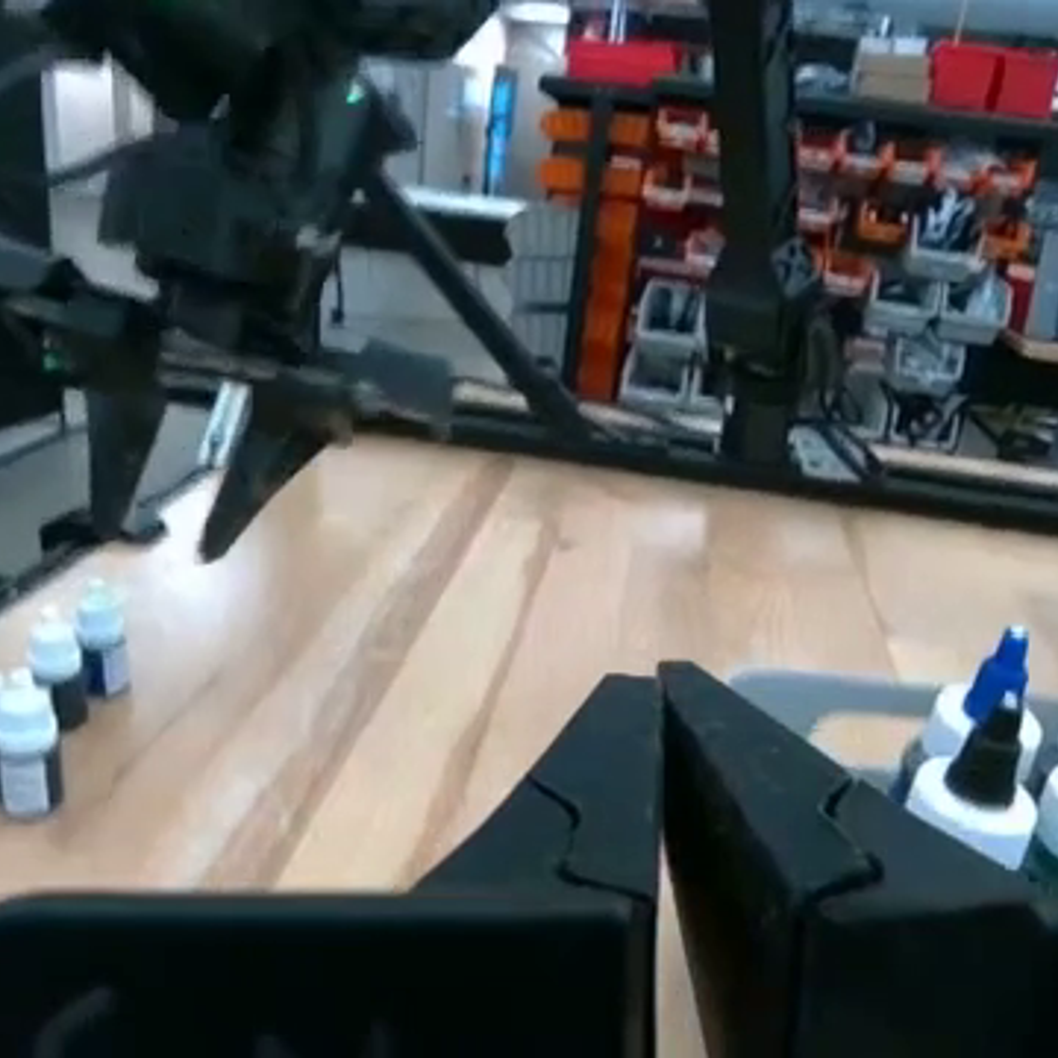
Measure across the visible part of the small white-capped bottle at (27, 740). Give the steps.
True span ≈ 4.9 cm
Edge pixels: (23, 671), (32, 817)
Span in pixels = √((32 - 23)² + (817 - 671)²) = 146 px
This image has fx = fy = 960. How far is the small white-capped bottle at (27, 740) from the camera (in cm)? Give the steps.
Distance from the camera = focal length × true span / span in pixels = 960 × 4.9 / 146 = 32.2 cm
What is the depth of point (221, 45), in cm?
32.6
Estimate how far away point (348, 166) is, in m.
0.369
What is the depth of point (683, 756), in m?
0.086
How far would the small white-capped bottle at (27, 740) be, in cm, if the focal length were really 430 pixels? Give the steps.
Distance from the camera = focal length × true span / span in pixels = 430 × 4.9 / 146 = 14.4 cm
